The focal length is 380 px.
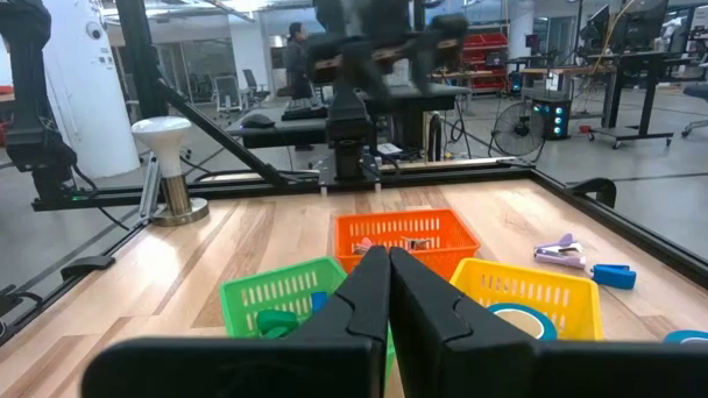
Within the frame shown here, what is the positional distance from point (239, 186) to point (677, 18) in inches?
175.38

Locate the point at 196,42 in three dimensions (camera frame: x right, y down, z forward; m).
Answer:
(-1.627, -1.616, 3.858)

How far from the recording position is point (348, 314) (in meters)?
0.065

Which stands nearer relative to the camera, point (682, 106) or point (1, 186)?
point (1, 186)

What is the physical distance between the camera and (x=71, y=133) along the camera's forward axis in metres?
3.155

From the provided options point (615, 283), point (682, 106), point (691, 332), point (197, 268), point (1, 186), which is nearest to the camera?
point (691, 332)

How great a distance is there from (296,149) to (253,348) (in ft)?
3.715

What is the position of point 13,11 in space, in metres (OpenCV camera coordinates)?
(-0.552, -0.305, 0.604)

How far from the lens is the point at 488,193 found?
2.273ft

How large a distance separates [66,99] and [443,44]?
3.688 meters

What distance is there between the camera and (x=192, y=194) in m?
0.771

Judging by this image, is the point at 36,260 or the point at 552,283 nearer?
the point at 552,283

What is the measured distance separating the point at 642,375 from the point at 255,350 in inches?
1.42

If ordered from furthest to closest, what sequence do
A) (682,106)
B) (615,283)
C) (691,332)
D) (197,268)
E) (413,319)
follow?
1. (682,106)
2. (197,268)
3. (615,283)
4. (691,332)
5. (413,319)

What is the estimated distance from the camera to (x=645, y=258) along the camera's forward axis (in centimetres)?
45.1

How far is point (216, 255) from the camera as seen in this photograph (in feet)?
1.740

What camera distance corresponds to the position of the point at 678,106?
4.343 m

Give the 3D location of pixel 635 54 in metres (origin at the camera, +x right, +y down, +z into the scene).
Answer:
(2.477, -1.278, 3.296)

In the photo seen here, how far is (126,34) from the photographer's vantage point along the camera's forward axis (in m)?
0.638

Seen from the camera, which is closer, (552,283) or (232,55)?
(552,283)

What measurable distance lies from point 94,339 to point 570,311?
45.1 centimetres

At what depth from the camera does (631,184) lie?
257.9 cm

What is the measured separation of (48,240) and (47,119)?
2252mm
